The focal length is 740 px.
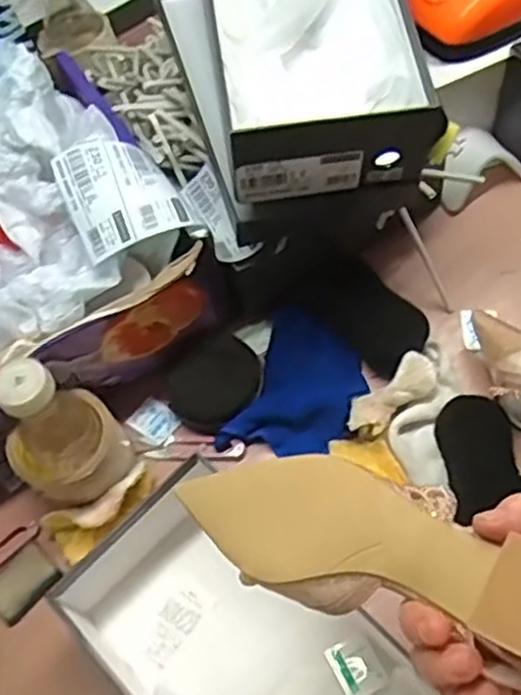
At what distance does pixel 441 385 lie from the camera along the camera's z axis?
0.69 m

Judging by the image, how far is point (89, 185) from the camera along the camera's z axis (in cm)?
62.6

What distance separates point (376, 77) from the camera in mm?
610

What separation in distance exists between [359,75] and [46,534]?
48.1cm

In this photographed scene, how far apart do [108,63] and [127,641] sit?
592 mm

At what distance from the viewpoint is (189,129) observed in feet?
2.27

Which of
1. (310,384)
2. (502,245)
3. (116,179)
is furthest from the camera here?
(502,245)

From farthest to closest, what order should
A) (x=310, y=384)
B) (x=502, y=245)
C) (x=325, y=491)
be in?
(x=502, y=245) > (x=310, y=384) > (x=325, y=491)

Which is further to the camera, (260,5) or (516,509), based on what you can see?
(260,5)

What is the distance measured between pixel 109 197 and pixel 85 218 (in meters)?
0.03

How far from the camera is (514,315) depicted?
0.73 meters

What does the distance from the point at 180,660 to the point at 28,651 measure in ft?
0.42

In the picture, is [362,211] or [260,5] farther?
[362,211]

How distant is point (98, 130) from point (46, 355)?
22.1 centimetres

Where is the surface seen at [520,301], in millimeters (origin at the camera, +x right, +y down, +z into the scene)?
(264, -47, 734)

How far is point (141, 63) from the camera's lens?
2.552 feet

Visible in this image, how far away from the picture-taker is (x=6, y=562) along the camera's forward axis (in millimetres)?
658

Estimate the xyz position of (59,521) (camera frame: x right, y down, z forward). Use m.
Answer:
(-0.175, 0.152, 0.654)

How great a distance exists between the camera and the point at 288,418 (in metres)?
0.67

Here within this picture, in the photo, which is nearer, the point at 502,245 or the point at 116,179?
the point at 116,179

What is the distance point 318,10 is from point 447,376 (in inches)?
13.51

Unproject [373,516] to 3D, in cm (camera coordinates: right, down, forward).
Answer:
(5.8, 8.6, 37.4)

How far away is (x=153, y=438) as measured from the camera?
700 mm
